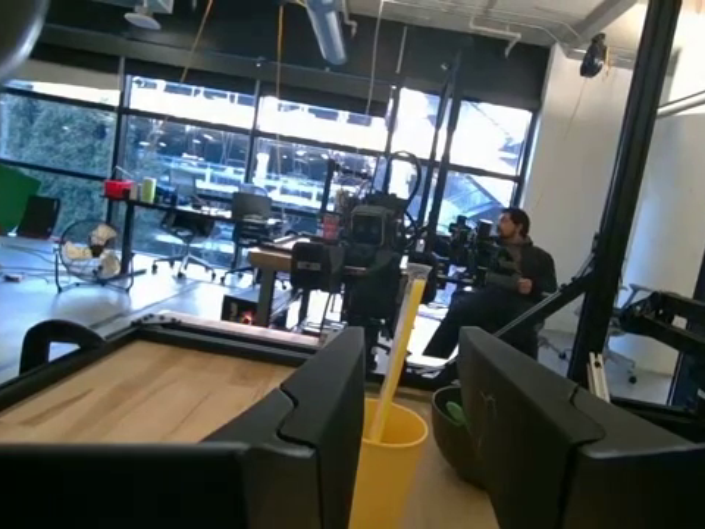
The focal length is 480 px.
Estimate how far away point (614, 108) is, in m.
4.24
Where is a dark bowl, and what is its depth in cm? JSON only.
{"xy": [451, 435], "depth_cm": 49.5}
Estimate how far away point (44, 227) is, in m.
4.60
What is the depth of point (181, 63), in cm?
463.8
